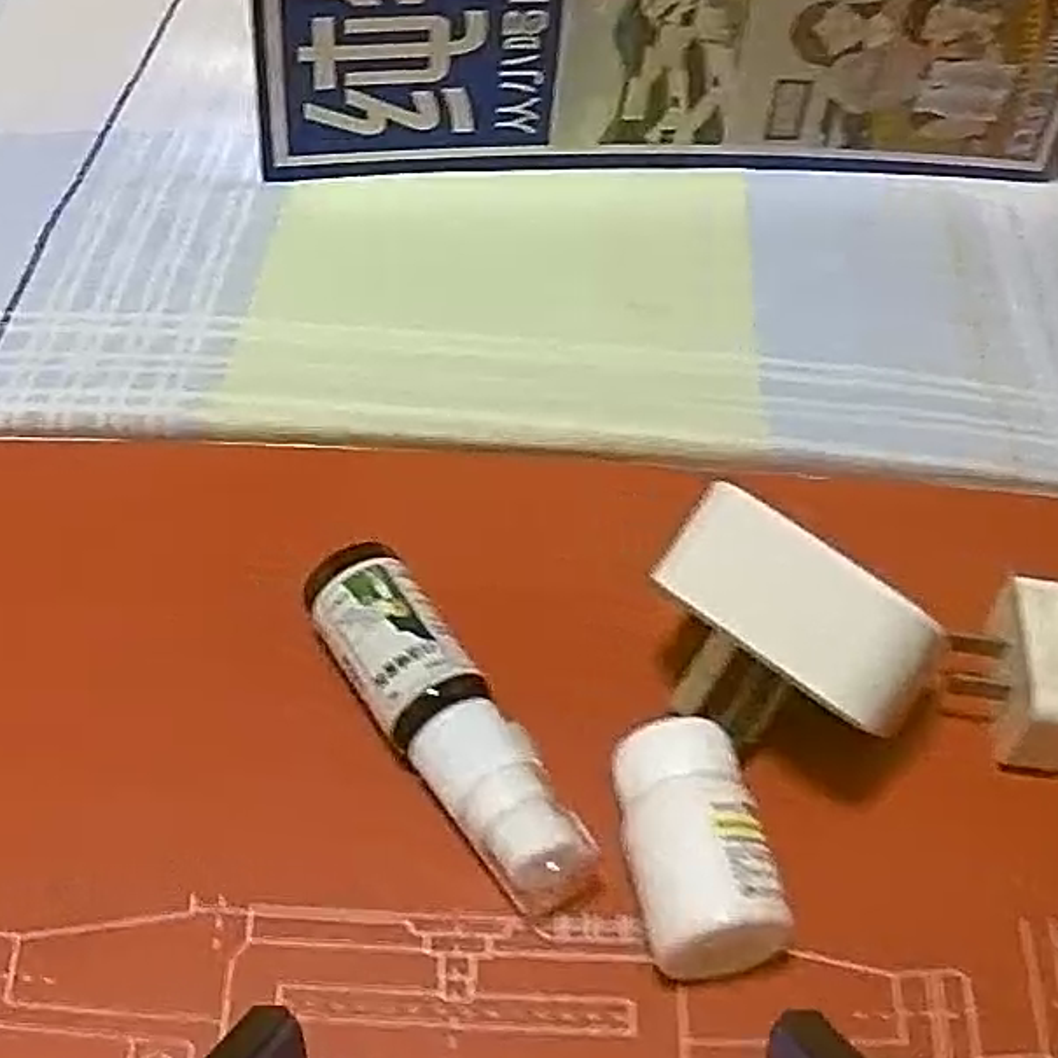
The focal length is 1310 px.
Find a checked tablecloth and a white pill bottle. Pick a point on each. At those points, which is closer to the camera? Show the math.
Checked tablecloth: pixel (399, 306), depth ≈ 35.8 cm
White pill bottle: pixel (702, 849), depth ≈ 24.5 cm
Compare the depths: 24.5 < 35.8
Answer: white pill bottle
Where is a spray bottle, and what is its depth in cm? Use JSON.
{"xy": [425, 710], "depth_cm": 26.5}
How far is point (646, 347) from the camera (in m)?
0.356
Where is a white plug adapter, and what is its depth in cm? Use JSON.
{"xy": [793, 623], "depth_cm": 25.6}
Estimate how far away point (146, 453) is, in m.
0.324
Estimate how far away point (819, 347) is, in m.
0.362
